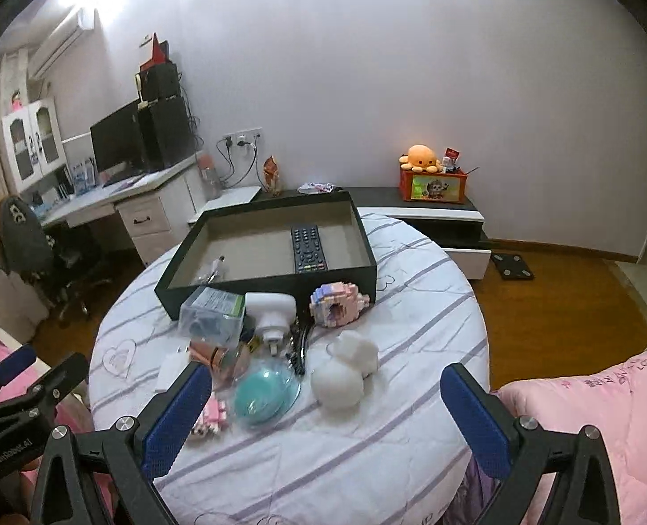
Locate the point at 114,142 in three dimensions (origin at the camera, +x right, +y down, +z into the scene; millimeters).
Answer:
(-1304, -801, 1235)

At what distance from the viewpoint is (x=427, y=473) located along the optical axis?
16.1 centimetres

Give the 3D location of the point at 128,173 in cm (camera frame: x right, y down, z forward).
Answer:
(-119.5, -58.0, 131.6)

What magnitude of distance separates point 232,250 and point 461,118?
141.0cm

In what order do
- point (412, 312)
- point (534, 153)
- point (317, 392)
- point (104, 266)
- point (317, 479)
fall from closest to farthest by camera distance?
1. point (317, 479)
2. point (317, 392)
3. point (412, 312)
4. point (534, 153)
5. point (104, 266)

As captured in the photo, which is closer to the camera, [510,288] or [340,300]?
[340,300]

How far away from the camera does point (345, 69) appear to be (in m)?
1.15

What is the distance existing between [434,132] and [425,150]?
0.761ft

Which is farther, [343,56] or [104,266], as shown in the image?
[104,266]

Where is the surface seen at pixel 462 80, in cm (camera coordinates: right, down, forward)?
(72.6, -99.3, 108.0)

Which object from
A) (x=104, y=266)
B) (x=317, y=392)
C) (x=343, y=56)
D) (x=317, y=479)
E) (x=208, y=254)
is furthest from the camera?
(x=104, y=266)

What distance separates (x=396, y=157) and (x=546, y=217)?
1162 mm

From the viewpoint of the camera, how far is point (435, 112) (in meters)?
1.22

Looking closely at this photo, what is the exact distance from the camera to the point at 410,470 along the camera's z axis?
16.4cm

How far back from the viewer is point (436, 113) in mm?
1222

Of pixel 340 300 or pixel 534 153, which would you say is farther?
pixel 534 153

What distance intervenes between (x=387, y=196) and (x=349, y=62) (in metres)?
0.75

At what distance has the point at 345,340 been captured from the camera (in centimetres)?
22.6

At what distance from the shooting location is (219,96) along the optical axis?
4.112 ft

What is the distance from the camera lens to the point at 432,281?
347mm

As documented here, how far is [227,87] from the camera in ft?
4.02

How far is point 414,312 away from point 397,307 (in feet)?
0.07

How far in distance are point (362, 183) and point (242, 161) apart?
2.308 ft
